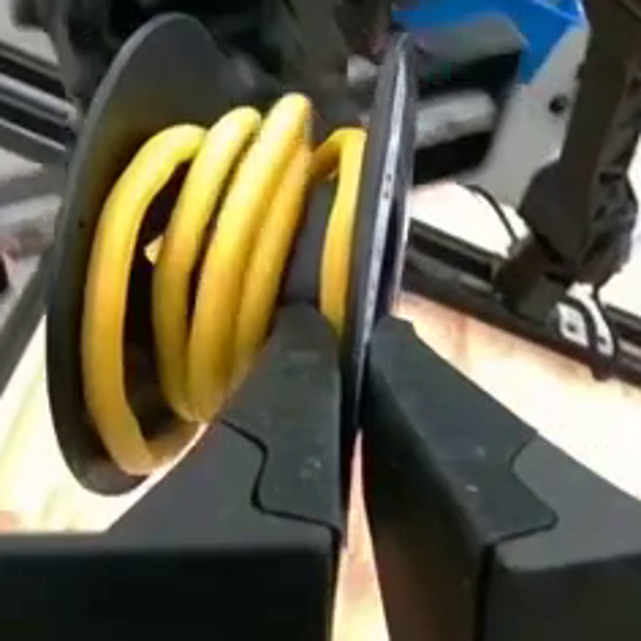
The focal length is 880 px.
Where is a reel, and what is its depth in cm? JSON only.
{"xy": [234, 199], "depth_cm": 11.2}
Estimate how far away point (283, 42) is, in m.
0.231
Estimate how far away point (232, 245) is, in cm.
10.9
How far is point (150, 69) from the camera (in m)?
0.128
